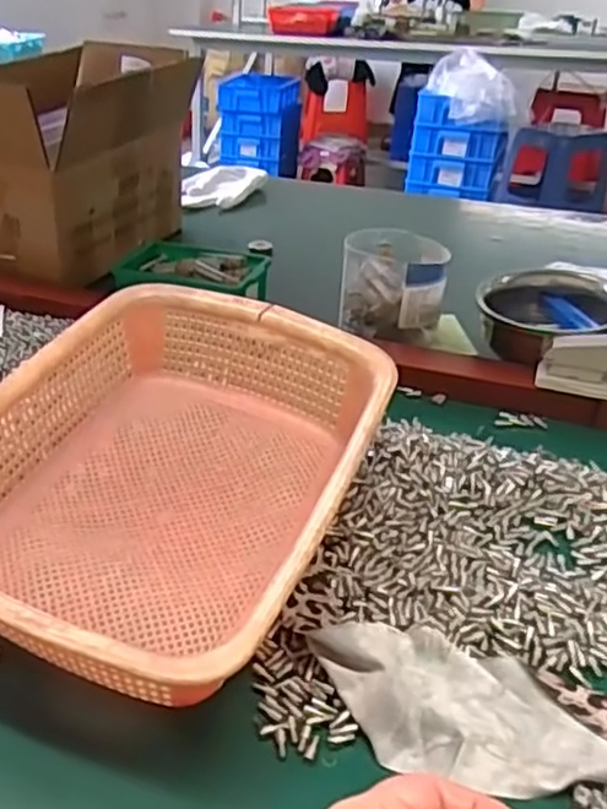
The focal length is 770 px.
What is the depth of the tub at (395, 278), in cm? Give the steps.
Edges: (398, 228), (398, 341)
Actual size: about 11.1 cm
Size in the image = 341 - 228 = 113 px
Distance = focal length * actual size / size in the image = 770 * 11.1 / 113 = 75.6 cm
